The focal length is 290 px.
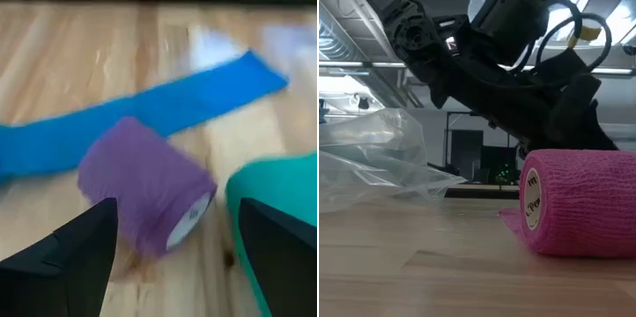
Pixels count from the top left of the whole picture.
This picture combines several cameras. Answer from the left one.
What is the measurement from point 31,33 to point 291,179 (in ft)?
0.92

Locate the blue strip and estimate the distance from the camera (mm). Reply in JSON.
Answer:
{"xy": [125, 109], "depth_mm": 218}

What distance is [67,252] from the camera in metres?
0.06

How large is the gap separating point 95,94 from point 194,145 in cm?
9.2

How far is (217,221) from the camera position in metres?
0.16

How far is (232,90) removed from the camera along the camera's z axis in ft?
0.80

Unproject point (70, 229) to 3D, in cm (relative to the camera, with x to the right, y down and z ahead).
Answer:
(-2.3, 1.9, 7.4)

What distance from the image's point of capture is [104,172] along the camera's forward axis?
0.13 meters

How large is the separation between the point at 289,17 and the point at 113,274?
0.35m

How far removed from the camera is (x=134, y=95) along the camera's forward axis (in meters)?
0.23

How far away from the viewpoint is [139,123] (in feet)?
0.47

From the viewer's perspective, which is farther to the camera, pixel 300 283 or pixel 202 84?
pixel 202 84

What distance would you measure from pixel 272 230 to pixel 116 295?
3.47 inches

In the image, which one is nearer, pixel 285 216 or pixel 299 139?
pixel 285 216

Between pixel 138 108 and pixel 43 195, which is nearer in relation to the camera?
pixel 43 195

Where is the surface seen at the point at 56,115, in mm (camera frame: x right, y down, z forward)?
(-77, -32, 211)

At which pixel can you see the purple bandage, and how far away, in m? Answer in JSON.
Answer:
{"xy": [144, 187], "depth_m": 0.125}

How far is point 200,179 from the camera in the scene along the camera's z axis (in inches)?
5.01

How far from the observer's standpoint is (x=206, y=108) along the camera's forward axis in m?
0.23
